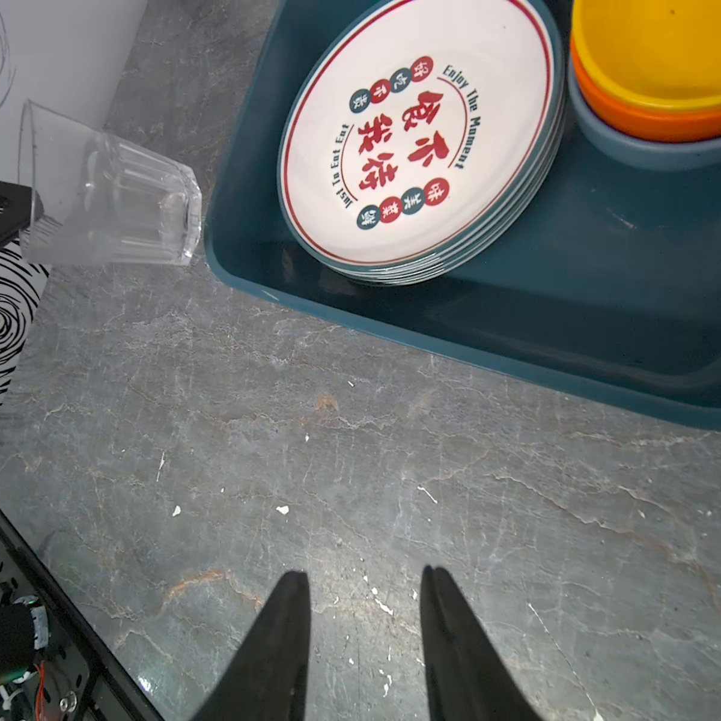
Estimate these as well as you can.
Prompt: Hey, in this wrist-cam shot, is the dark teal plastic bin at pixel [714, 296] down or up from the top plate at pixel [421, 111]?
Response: Down.

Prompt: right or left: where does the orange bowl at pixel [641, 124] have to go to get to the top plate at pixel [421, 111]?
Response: Left.

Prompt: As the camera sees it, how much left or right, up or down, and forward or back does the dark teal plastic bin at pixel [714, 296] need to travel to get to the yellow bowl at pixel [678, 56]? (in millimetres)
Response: Left: 24 millimeters, then up: 111 millimeters, then back: 7 millimeters.

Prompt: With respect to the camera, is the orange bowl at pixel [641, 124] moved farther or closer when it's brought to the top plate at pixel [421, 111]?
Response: Farther.

